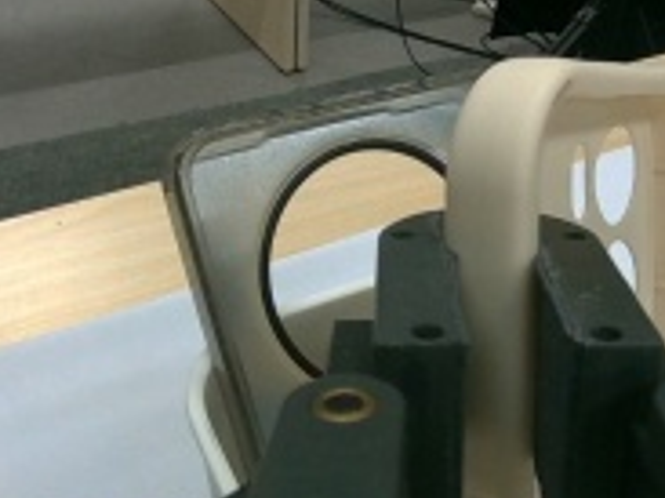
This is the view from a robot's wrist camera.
What distance separates the spot at pixel (x=49, y=394) from the camera? Round it. Tell me briefly. Answer: 26 cm from the camera.
does the camera sit more than 50 cm from the spot at pixel (x=70, y=267)
Answer yes or no. Answer: no
Which is farther from the spot the photo was taken from, the spot at pixel (x=314, y=310) or the spot at pixel (x=423, y=416)? Answer in a sentence. Answer: The spot at pixel (x=314, y=310) is the farther one.
Of the spot at pixel (x=441, y=478) and the spot at pixel (x=136, y=150), which has the smaller depth? Answer in a sentence. Answer: That's the spot at pixel (x=441, y=478).
Estimate depth: the spot at pixel (x=590, y=481). Round it. Answer in a sentence. Answer: I'd estimate 8 cm.
Checking: how far is the spot at pixel (x=49, y=394) from the spot at pixel (x=423, y=416)? Round it. Tell me briefly. Answer: Straight line: 21 cm.
